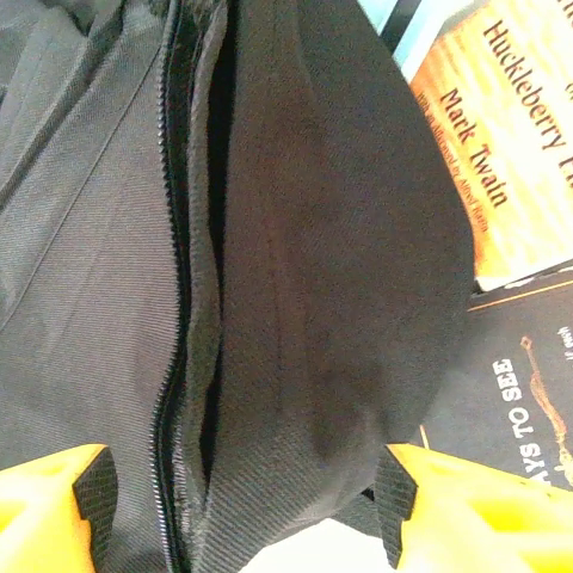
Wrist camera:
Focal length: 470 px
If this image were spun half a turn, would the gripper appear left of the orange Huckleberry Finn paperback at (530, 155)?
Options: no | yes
no
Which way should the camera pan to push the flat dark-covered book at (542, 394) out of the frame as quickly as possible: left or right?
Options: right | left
left
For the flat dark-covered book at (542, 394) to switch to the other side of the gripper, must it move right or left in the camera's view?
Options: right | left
left
